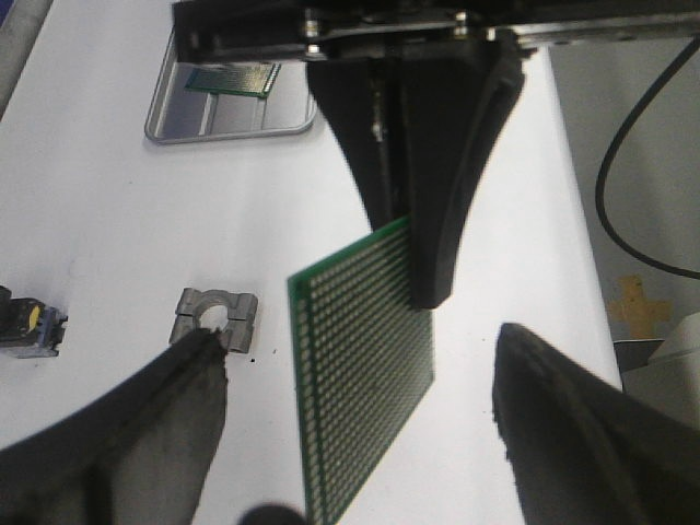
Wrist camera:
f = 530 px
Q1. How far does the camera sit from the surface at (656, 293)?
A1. That's 102 centimeters.

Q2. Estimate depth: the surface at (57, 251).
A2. About 41 centimeters.

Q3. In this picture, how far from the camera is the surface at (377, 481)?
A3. Approximately 29 centimeters.

